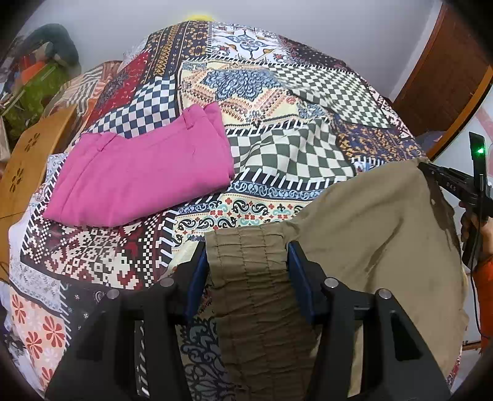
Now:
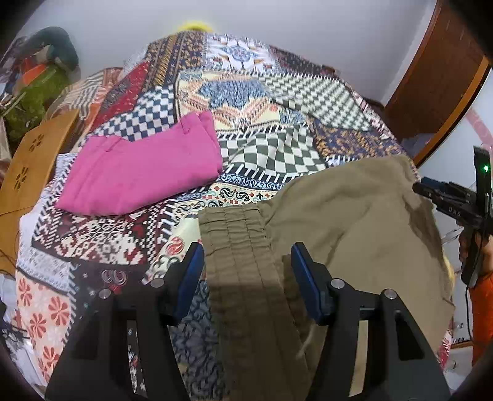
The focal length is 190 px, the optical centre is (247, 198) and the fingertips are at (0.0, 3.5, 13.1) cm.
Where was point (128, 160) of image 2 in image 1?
[122, 161]
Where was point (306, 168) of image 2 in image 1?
[331, 172]
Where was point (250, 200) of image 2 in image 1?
[270, 214]
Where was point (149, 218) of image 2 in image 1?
[145, 235]
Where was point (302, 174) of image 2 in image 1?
[327, 180]
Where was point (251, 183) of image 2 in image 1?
[270, 192]
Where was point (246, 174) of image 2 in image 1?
[265, 181]
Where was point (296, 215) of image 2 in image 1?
[328, 238]
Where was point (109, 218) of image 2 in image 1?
[101, 229]
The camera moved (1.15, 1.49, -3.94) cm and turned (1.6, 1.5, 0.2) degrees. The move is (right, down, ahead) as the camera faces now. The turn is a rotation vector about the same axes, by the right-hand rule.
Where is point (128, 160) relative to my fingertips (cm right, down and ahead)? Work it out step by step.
Same point in image 1: (122, 161)
Lens distortion: noticeable, but triangulation still works here
With the camera's turn undone = (122, 161) rotated by (-1.6, -1.5, -0.2) degrees = (115, 166)
Disparity in x = 115 − 128 = -13 px
Pixels from centre = 115 − 247 = -132 px
Depth = (focal length × move right − pixels from centre × move ahead) / disparity = (190 × 1.15 − (-132) × (-3.94)) / (-13) = (218.5 − 520.08) / (-13) = -301.58 / (-13) = 23.2 cm
Right of the camera ≈ -17.3 cm
Down from the camera ≈ -5.5 cm
From the fingertips = (right, down, depth) − fingertips = (-17.3, -5.5, 23.2) − (0.0, 3.5, 13.1) = (-17.3, -9.0, 10.1) cm
Between the fingers? no
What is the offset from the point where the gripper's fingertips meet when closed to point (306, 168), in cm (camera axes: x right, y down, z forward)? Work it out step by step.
Same point in image 1: (331, 172)
Lens distortion: too large to triangulate
Depth ≈ 23.7 cm
Right of the camera ≈ 7.7 cm
Down from the camera ≈ -3.9 cm
From the fingertips = (right, down, depth) − fingertips = (7.7, -3.9, 23.7) − (0.0, 3.5, 13.1) = (7.7, -7.4, 10.6) cm
Between the fingers? no
